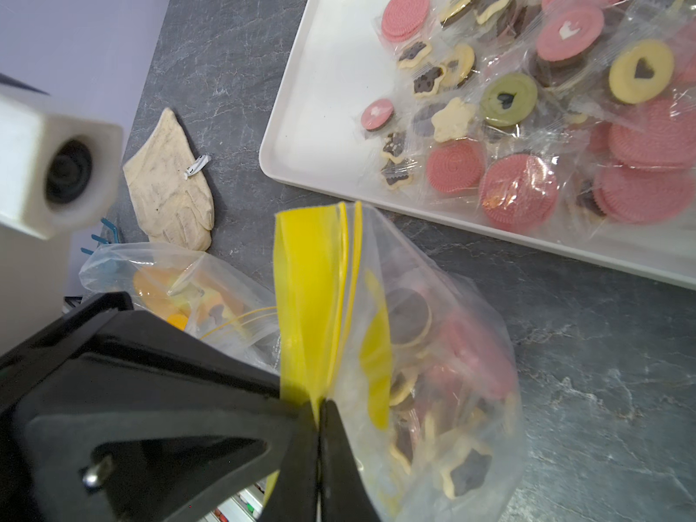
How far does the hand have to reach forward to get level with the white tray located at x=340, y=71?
0.293 metres

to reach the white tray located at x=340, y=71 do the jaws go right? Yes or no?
yes

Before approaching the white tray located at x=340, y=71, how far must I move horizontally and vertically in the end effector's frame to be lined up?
0.024 metres right; 0.110 metres up

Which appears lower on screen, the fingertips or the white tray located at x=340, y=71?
the fingertips

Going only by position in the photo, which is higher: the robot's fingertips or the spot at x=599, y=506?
the robot's fingertips

